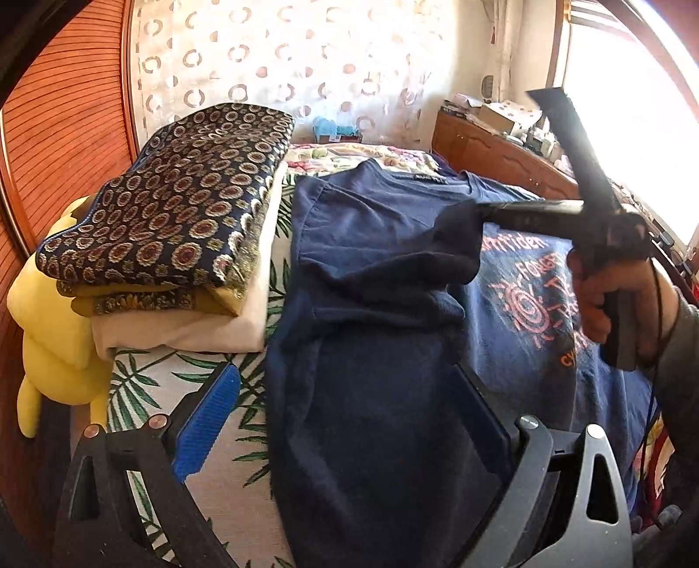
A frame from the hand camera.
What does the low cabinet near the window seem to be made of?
It seems to be made of brown wood.
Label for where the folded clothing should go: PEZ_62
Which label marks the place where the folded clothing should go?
PEZ_62
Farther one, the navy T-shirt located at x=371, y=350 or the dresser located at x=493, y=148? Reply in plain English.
I think the dresser.
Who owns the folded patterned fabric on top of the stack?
The photo can't tell me who owns that fabric.
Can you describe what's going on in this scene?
Navy clothing is spread out over patterned bedding, and a hand at the right is holding a dark gripper-like device over it. A stack of folded fabric sits to the left beside something soft and yellow. Behind are a pale patterned curtain, a cluttered cabinet and a bright window.
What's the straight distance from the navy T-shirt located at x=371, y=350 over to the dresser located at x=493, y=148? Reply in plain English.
Somewhere around 185.5 cm.
